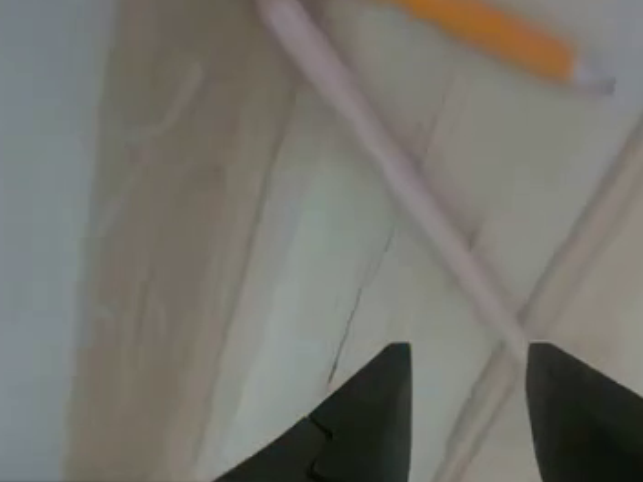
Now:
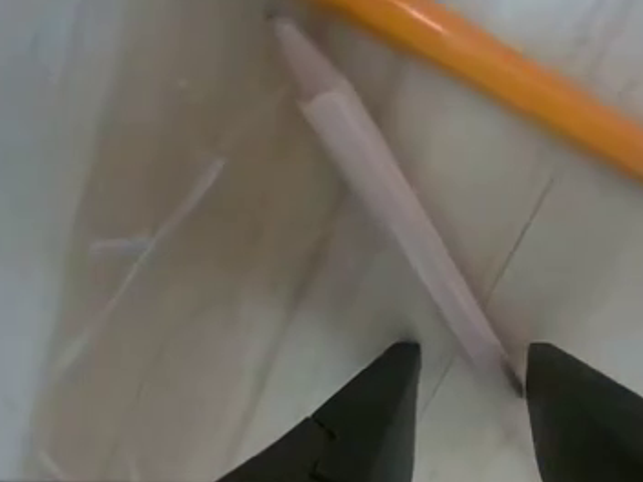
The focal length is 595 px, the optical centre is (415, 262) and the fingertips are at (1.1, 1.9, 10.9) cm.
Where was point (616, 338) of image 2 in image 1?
[527, 203]
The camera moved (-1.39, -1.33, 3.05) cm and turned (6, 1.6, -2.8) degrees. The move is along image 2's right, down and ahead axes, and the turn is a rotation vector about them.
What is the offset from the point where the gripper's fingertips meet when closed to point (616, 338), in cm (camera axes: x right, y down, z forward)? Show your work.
Match in image 1: (527, 203)
Lens distortion: small
With the camera's turn undone = (527, 203) rotated by (-6, -1.6, 2.8) degrees = (511, 271)
Shift in x = 511 - 616 = -105 px
Pixels from centre = 511 - 415 = 96 px
Depth = (focal length * move right - pixels from centre * move ahead) / shift = (595 * (-1.39) - 96 * 3.05) / (-105) = (-827.05 - 292.8) / (-105) = -1119.85 / (-105) = 10.7 cm
Right of the camera = (x - centre x) * depth / focal length = (616 - 415) * 10.7 / 595 = 3.6 cm
Down from the camera = (y - centre y) * depth / focal length = (338 - 262) * 10.7 / 595 = 1.4 cm
Offset = (right, down, depth) - fingertips = (3.6, 1.4, 10.7) - (1.1, 1.9, 10.9) = (2.5, -0.5, -0.2) cm
Is that point where the fingertips would close? maybe
